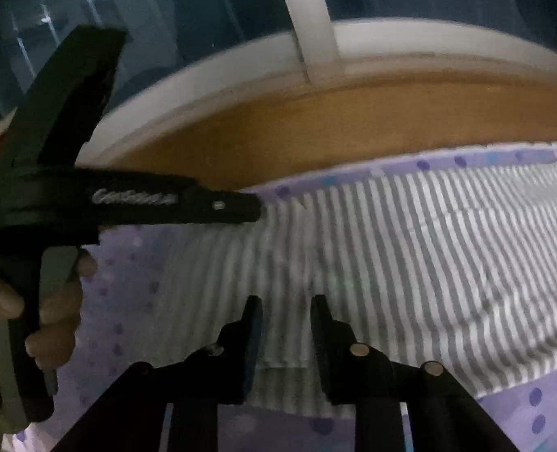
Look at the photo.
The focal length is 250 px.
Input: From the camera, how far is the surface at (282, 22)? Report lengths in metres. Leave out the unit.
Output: 0.200
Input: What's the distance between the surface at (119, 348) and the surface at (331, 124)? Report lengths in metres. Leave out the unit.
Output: 0.227
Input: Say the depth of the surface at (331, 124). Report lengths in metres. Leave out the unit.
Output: 0.161
